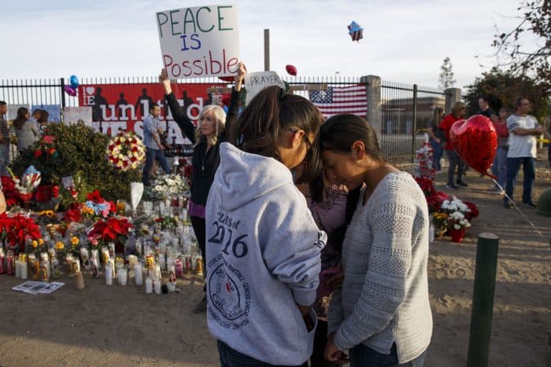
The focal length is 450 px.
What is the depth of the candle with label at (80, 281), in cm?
441.8
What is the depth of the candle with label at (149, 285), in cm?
435.5
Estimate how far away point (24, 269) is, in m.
4.691
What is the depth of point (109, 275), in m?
4.543
